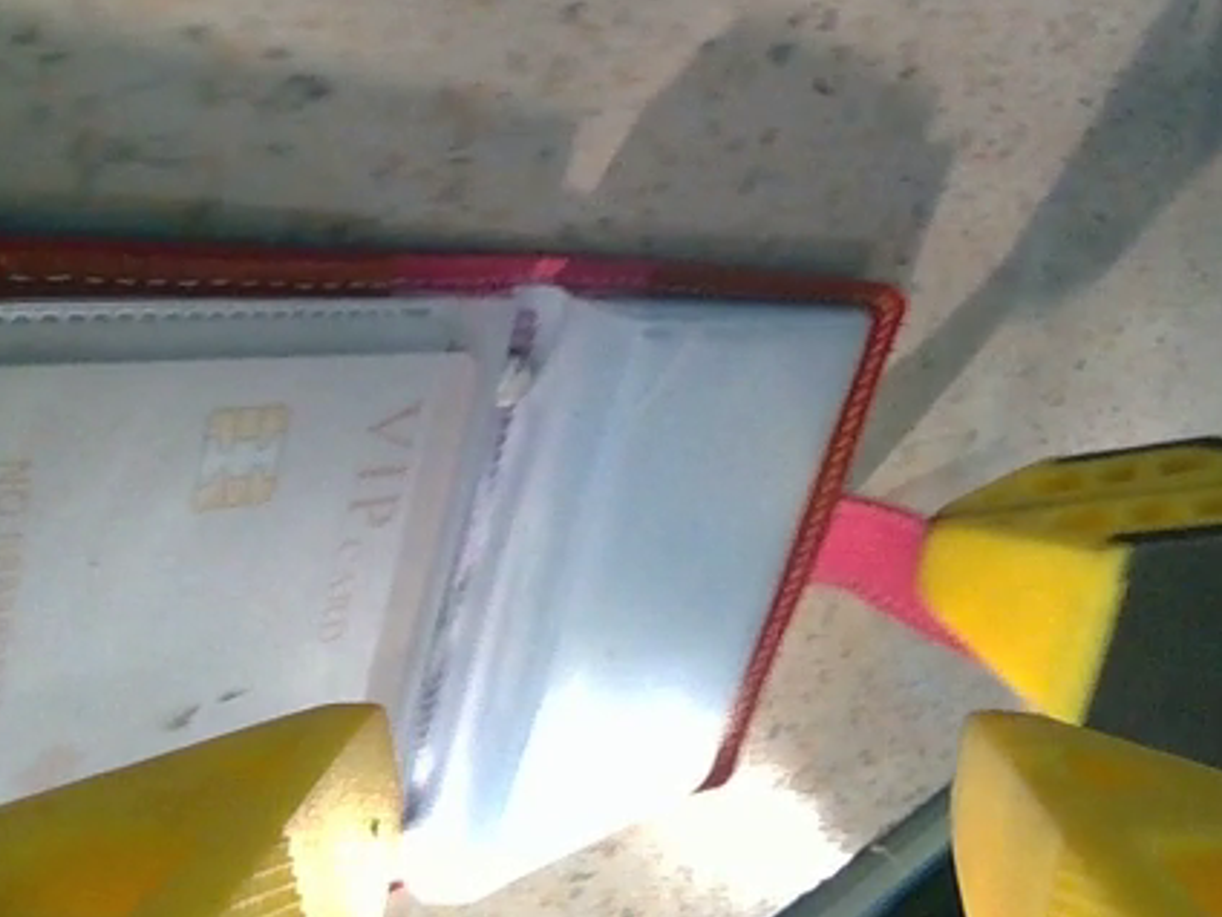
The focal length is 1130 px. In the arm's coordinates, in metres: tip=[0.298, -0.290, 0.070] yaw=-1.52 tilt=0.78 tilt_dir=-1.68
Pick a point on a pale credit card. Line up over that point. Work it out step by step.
Pale credit card: at (197, 517)
Going straight down, the gripper lands at: (352, 485)
Error right in the picture ≈ -0.017 m
Error up in the picture ≈ 0.005 m, ignoring height (the point only appears below the landing spot because of the viewpoint)
Picture right, in the arm's axes = (cos(yaw), sin(yaw)) = (cos(-1.52), sin(-1.52)) = (0.051, -0.999)
Picture up, in the arm's axes = (-sin(yaw), cos(yaw)) = (0.999, 0.051)
Move = error right × picture right + error up × picture up = -0.017 × (0.051, -0.999) + 0.005 × (0.999, 0.051) = (0.004, 0.017) m
Goal = tip + move = (0.298, -0.290) + (0.004, 0.017) = (0.302, -0.273) m
Distance to move = √(0.004² + 0.017²) = 0.017 m
Already lined up (within 0.02 m)? 0.017 < 0.02, so yes
